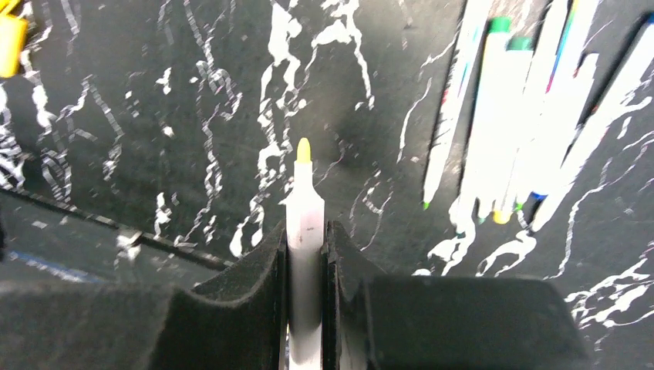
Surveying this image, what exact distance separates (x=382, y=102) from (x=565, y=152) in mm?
111

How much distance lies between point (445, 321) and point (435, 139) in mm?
186

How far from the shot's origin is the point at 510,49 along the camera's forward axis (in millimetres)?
174

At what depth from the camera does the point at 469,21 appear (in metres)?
0.173

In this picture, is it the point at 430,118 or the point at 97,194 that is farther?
the point at 97,194

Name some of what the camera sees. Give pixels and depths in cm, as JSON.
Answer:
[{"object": "white pen", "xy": [305, 203], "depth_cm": 11.0}]

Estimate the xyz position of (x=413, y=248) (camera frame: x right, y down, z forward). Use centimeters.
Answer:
(6.2, 4.3, 24.2)

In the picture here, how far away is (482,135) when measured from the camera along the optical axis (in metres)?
0.194

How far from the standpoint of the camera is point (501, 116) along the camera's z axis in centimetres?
18.8

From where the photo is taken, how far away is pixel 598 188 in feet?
0.668

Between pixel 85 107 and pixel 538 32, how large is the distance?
0.289 metres

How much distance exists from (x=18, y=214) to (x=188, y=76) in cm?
22.1

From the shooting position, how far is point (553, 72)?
0.577 feet

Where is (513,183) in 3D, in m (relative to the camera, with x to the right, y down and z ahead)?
(0.114, -0.003, 0.203)

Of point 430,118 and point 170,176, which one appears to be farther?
point 170,176

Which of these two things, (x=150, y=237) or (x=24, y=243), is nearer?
(x=150, y=237)

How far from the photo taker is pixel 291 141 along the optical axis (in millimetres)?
222

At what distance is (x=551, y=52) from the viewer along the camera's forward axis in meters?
0.172
